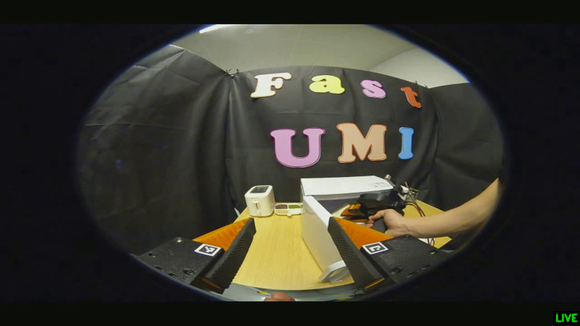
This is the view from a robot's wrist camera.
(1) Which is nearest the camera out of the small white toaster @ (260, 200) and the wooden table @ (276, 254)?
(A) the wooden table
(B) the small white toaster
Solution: (A)
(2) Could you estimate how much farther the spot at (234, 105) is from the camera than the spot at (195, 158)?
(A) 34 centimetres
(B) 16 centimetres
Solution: (B)
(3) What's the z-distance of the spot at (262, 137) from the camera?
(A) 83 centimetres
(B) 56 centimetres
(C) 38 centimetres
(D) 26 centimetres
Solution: (A)
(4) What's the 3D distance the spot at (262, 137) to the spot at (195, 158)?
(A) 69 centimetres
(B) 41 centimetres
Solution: (B)
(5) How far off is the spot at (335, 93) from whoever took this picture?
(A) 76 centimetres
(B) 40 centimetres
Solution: (A)
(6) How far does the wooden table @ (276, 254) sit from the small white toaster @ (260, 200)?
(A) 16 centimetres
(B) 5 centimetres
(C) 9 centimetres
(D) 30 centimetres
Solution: (D)
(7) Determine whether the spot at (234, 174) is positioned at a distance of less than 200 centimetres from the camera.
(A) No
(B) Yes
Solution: (B)
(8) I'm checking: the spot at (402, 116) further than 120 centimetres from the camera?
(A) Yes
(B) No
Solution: (B)
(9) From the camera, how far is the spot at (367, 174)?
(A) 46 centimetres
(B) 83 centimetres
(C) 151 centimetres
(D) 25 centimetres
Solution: (B)
